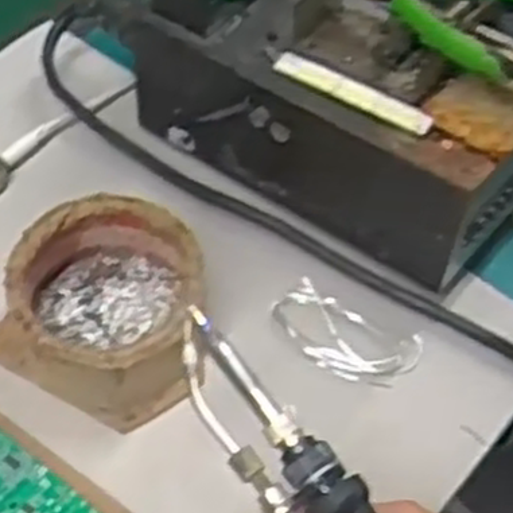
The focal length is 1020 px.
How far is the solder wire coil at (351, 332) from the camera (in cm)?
44.9
